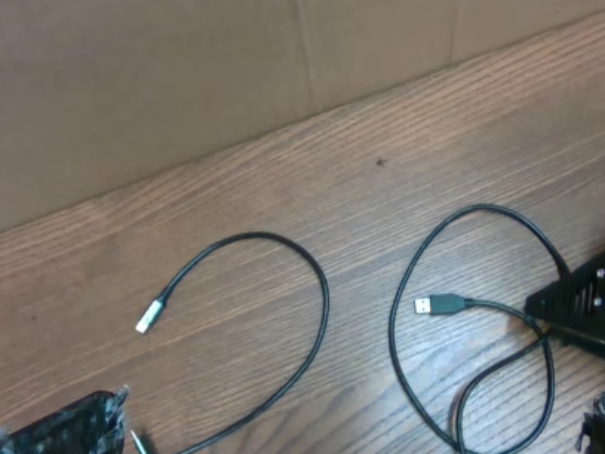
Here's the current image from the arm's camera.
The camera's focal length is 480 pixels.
### What's the straight-line gap from fingertip to the silver plug at (149, 318)? A rough figure will do.
367 millimetres

### Lateral shift needed to align the end effector with the USB plug at (445, 304)? A rough figure will do.
70 millimetres to the right

### Guess how far the USB plug at (445, 304) is from the lens. A rough figure will do.
406 millimetres

